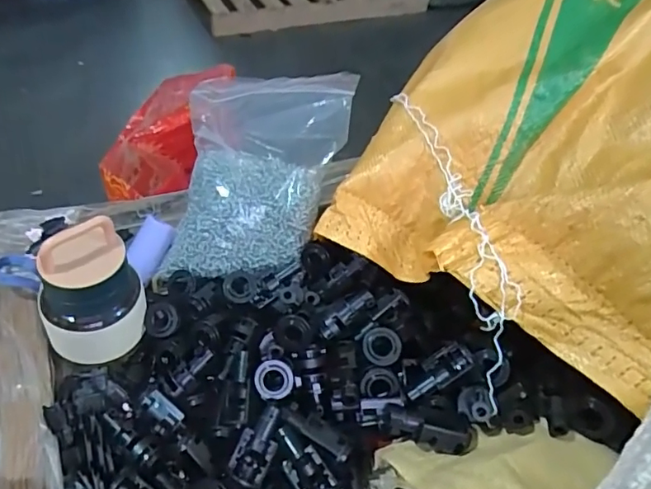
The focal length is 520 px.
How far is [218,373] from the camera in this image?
386 mm

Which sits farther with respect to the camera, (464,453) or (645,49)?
(645,49)

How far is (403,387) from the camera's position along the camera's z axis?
390mm

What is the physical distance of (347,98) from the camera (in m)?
0.50

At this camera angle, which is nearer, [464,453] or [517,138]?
[464,453]

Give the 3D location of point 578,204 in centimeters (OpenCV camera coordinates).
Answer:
(17.3, -2.8, 38.2)

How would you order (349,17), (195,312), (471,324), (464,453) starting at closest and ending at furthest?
1. (464,453)
2. (195,312)
3. (471,324)
4. (349,17)

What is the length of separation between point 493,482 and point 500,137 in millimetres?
259

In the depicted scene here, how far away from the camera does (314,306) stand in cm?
43.0

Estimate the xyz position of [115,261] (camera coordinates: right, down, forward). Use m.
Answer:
(-0.148, 0.012, 0.349)

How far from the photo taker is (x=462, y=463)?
1.167ft

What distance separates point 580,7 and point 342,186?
0.798ft

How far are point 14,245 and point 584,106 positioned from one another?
51.9 centimetres

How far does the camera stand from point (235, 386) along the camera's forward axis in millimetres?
382

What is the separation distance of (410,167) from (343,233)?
0.08 metres

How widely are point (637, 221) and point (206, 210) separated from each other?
309 millimetres

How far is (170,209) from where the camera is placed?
0.51 m

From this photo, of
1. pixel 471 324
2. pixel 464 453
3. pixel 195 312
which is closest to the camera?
pixel 464 453

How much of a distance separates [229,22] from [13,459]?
8.439ft

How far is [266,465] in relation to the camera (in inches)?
13.60

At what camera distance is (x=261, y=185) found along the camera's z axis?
43.8cm

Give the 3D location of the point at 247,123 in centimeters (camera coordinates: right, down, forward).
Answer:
(-7.1, -10.9, 45.9)

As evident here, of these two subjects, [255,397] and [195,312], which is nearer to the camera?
[255,397]
